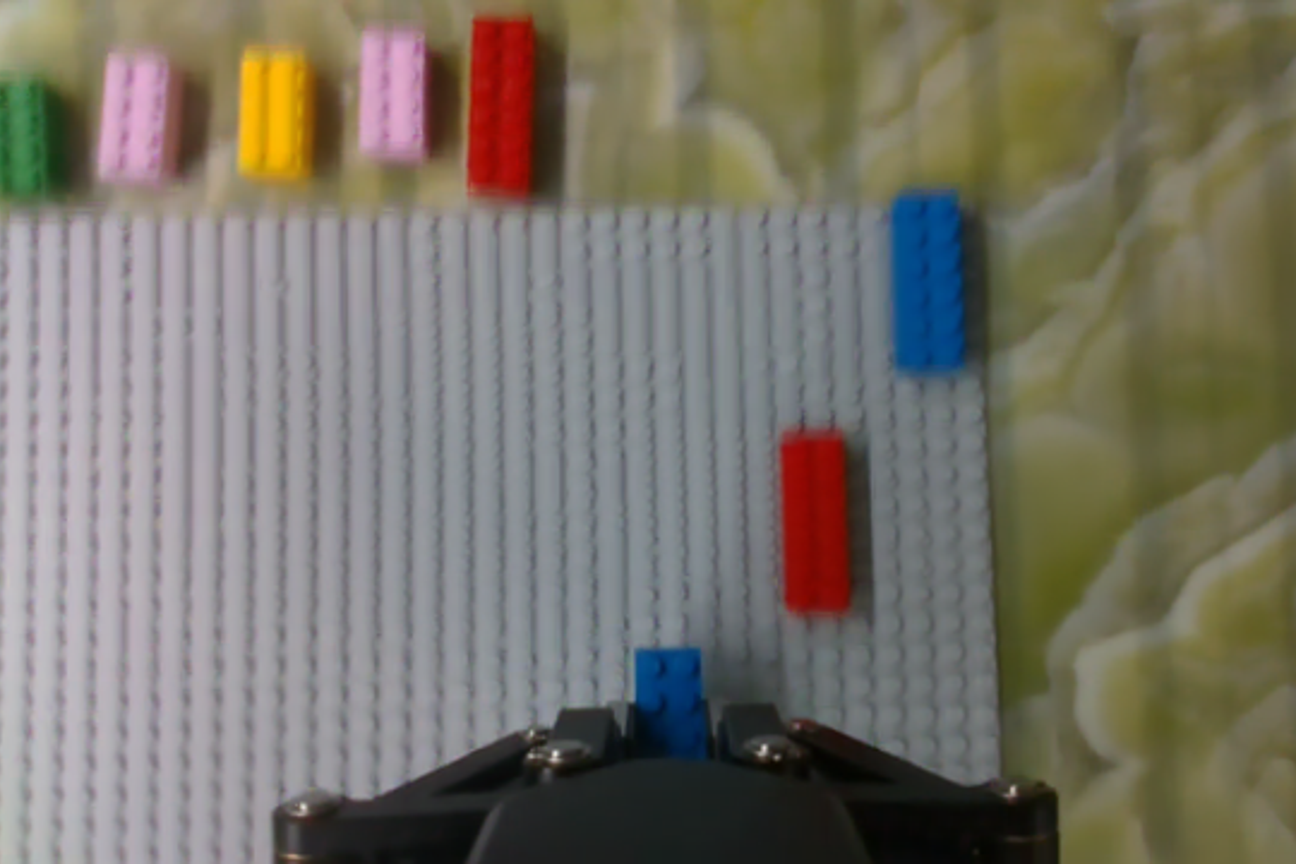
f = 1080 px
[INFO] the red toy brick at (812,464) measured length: 1.8 inches
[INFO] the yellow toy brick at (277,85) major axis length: 1.3 inches
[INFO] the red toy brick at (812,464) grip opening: 0.6 inches
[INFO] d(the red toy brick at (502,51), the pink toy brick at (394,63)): 1.1 inches
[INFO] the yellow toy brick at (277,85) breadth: 0.7 inches
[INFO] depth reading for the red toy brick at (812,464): 10.8 inches
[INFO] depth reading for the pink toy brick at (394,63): 11.1 inches
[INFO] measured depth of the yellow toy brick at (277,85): 11.0 inches
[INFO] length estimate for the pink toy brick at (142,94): 1.3 inches
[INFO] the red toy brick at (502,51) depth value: 11.1 inches
